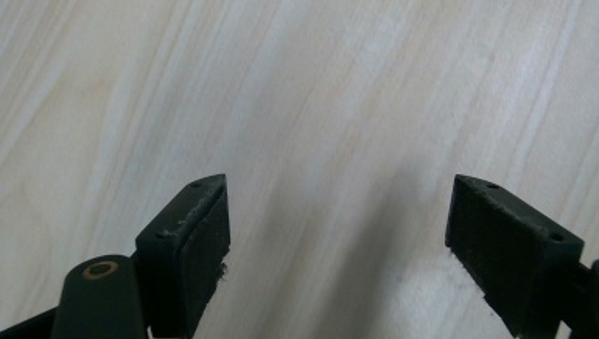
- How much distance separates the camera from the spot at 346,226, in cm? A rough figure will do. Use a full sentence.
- The camera is separated from the spot at 346,226 by 13 centimetres.
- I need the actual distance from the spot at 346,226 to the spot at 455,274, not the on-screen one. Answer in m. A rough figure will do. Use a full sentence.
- The direct distance between the spot at 346,226 and the spot at 455,274 works out to 0.04 metres.
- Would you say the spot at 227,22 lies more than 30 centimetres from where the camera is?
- No
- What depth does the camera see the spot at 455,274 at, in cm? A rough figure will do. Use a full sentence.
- Seen from the camera, the spot at 455,274 lies at a depth of 12 centimetres.
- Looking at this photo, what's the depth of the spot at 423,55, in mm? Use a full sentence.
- Seen from the camera, the spot at 423,55 lies at a depth of 128 millimetres.
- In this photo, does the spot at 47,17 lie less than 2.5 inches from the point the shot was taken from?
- No
